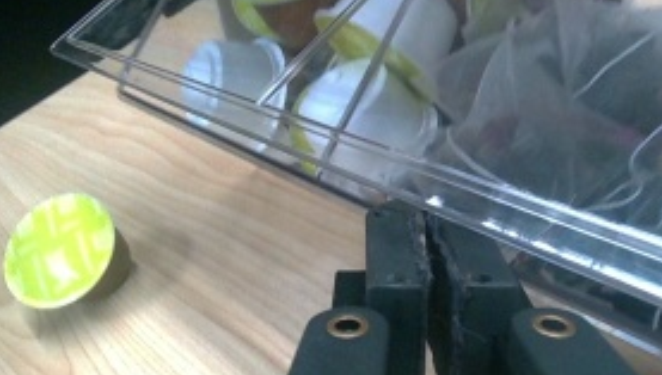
the surface at [240, 371] depth: 203mm.
excess range of the capsule at pixel [60, 249] relative to the surface at [507, 318]: 165mm.
camera-to-surface at [328, 302] distance: 214mm.
d(the surface at [328, 302], the capsule at pixel [60, 249]): 123mm.
distance the surface at [507, 318] to the surface at [538, 323]: 7mm.
camera-to-surface at [562, 39] distance: 154mm.
distance from the surface at [240, 371] to the surface at [381, 263]: 140mm.
camera range to the surface at [538, 323]: 69mm.
